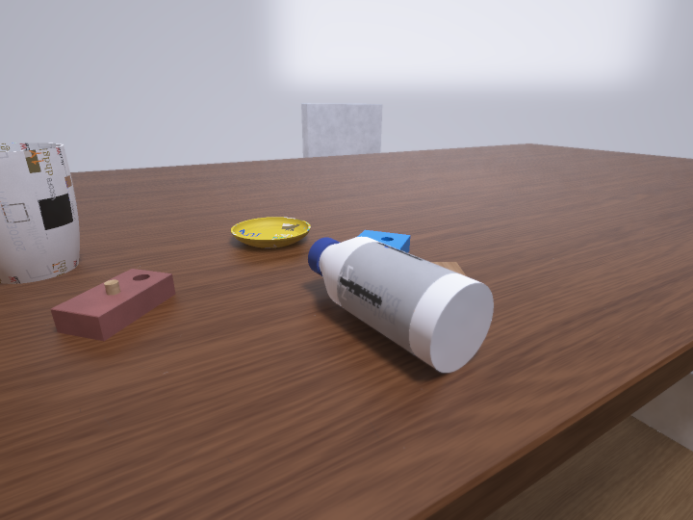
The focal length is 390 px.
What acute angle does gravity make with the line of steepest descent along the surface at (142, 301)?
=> 0 deg
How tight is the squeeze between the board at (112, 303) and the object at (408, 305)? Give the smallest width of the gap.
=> 4.1 inches
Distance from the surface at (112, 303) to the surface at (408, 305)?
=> 7.5 inches
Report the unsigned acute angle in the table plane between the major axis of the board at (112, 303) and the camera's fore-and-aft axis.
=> 15 deg
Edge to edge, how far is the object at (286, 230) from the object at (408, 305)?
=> 3.5 inches
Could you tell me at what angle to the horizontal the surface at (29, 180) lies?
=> 89 deg
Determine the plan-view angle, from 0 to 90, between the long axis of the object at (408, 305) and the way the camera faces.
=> 37 deg
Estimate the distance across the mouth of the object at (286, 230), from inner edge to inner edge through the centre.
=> 3.2 inches
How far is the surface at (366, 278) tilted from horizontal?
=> 57 deg
